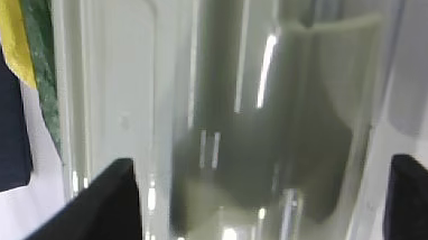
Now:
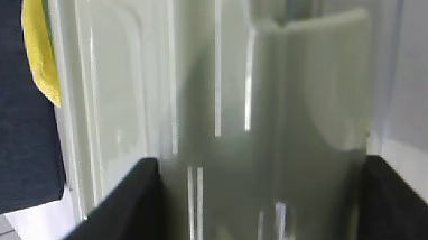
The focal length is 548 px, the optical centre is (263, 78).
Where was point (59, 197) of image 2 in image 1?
[26, 183]
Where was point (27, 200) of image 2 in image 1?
out of view
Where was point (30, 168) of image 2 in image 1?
out of view
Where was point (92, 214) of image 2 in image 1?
on the gripper
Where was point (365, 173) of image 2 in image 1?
on the gripper
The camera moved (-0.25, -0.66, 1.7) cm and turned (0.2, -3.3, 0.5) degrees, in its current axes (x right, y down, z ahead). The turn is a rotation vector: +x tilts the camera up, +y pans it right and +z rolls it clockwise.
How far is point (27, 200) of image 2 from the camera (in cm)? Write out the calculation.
In image 1: out of view, so can't triangulate
Depth ≈ 41.5 cm
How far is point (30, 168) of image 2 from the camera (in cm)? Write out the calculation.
In image 1: out of view, so can't triangulate
Depth ≈ 40.7 cm
